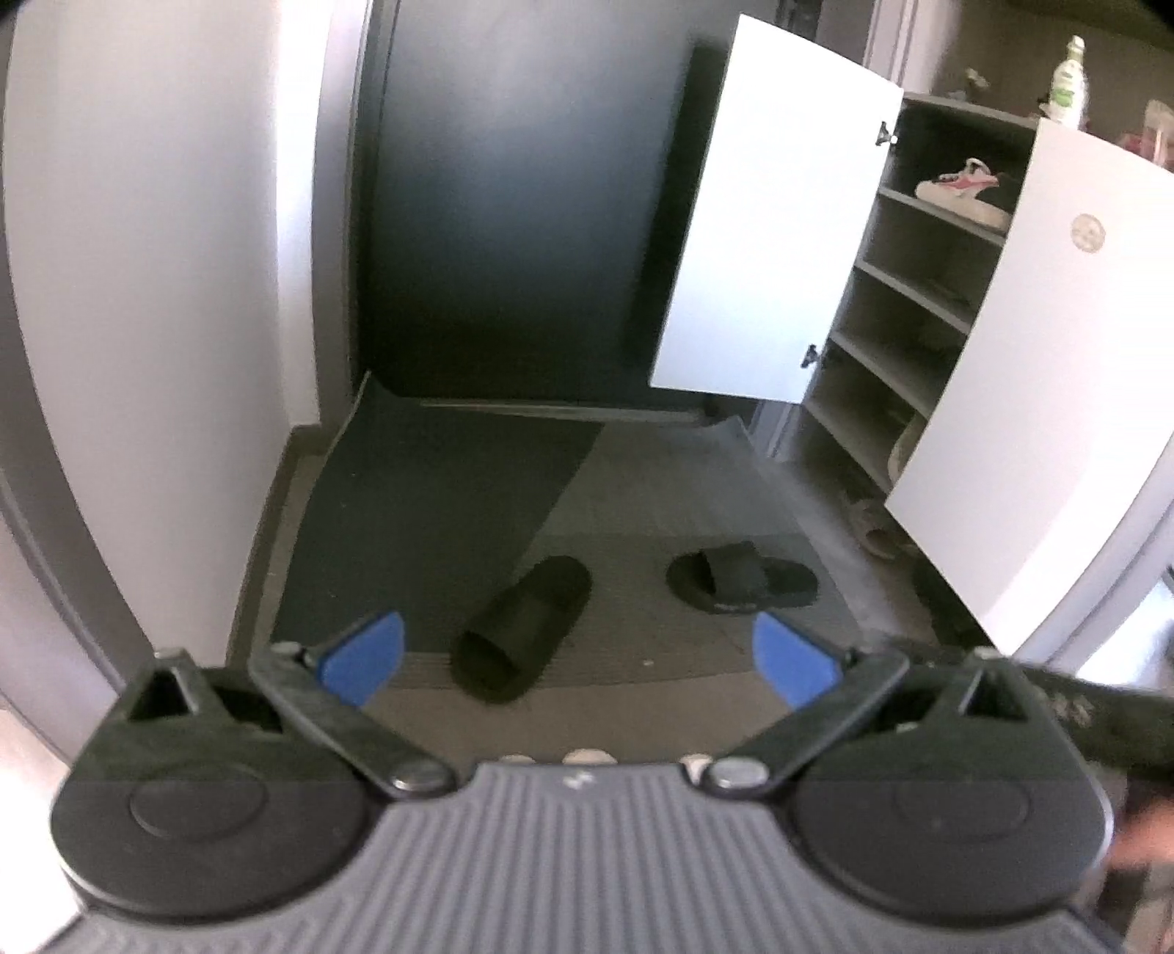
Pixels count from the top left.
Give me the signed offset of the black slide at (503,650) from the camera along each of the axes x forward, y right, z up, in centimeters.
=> (71.4, -11.2, -22.3)
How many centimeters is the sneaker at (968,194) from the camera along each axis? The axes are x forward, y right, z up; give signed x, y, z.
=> (66.0, 65.6, 50.2)
